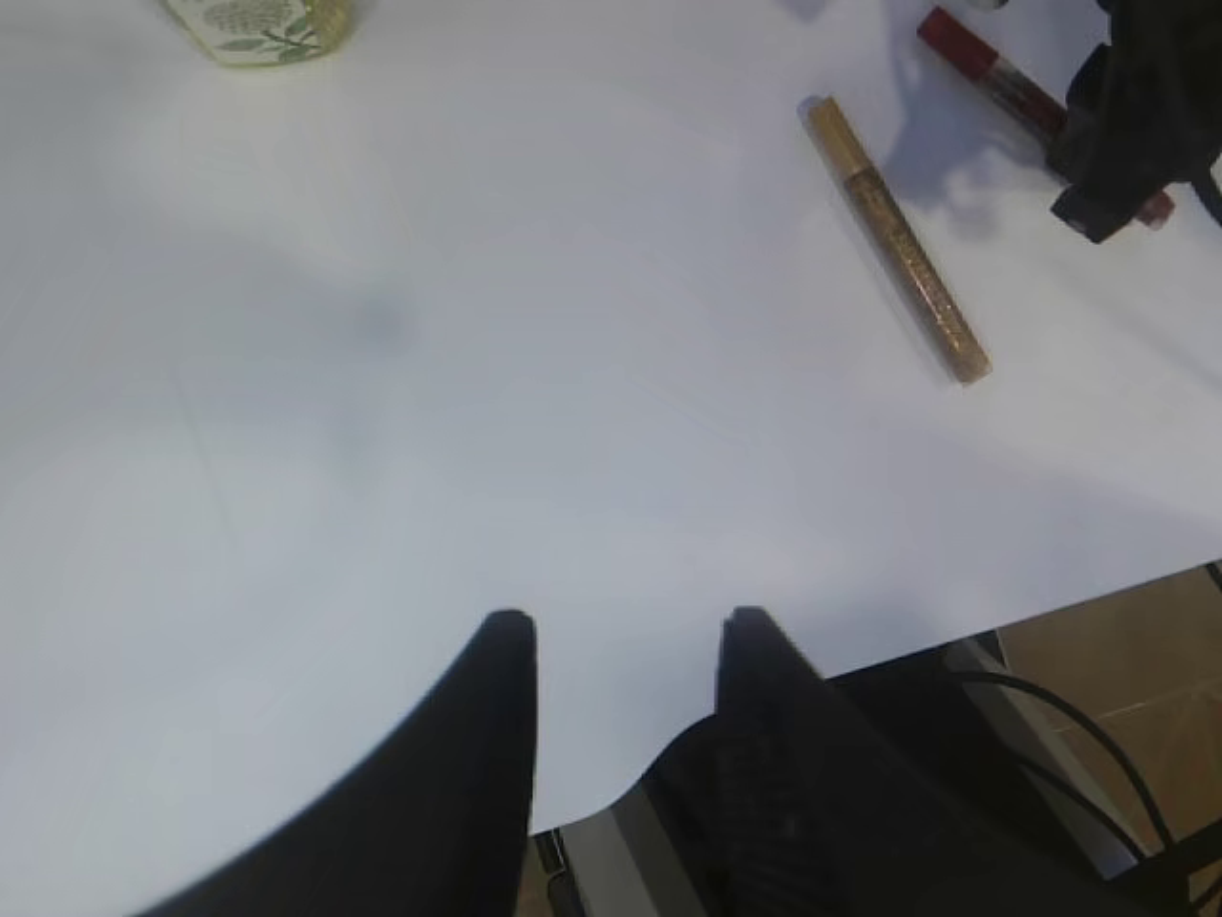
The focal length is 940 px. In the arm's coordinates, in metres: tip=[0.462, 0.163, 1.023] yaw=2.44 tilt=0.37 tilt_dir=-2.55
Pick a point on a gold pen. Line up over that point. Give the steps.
Gold pen: at (898, 237)
Going straight down, the gripper lands at: (553, 499)
Gap right in the image ≈ 0.137 m
Gap up in the image ≈ 0.106 m
Image right, in the arm's axes = (cos(yaw), sin(yaw)) = (cos(2.44), sin(2.44)) = (-0.764, 0.645)
Image up, in the arm's axes = (-sin(yaw), cos(yaw)) = (-0.645, -0.764)
Move = gap right × image right + gap up × image up = 0.137 × (-0.764, 0.645) + 0.106 × (-0.645, -0.764) = (-0.173, 0.007) m
Goal = tip + move = (0.462, 0.163) + (-0.173, 0.007) = (0.289, 0.170) m
Distance to move = √((-0.173)² + 0.007²) = 0.173 m
Lined up before moving (within 0.02 m)? 0.173 ≥ 0.02, so no
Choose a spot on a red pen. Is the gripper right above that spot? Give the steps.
Red pen: at (982, 65)
Going straight down, the gripper lands at: (553, 499)
Gap right in the image ≈ 0.172 m
Gap up in the image ≈ 0.176 m
Image right, in the arm's axes = (cos(yaw), sin(yaw)) = (cos(2.44), sin(2.44)) = (-0.764, 0.645)
Image up, in the arm's axes = (-sin(yaw), cos(yaw)) = (-0.645, -0.764)
Move = gap right × image right + gap up × image up = 0.172 × (-0.764, 0.645) + 0.176 × (-0.645, -0.764) = (-0.245, -0.024) m
Goal = tip + move = (0.462, 0.163) + (-0.245, -0.024) = (0.217, 0.139) m
Distance to move = √((-0.245)² + (-0.024)²) = 0.246 m
Lined up (within 0.02 m)? 0.246 ≥ 0.02, so no
